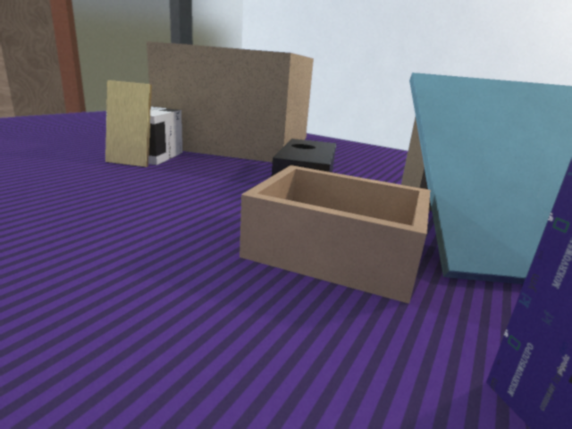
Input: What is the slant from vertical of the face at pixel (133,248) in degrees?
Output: 90
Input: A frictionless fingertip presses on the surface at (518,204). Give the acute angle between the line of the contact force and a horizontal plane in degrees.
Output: 57
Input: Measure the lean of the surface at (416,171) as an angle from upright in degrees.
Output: 0
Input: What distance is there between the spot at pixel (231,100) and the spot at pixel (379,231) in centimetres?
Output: 32.6
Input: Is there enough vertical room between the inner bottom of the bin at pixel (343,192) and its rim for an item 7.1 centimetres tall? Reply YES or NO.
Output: NO
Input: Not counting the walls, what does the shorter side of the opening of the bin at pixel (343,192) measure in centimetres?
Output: 7.1
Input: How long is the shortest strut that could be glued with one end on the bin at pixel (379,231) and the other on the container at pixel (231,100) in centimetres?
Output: 17.5
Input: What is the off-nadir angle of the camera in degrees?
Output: 68
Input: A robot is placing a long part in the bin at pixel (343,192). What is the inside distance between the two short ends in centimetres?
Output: 9.4
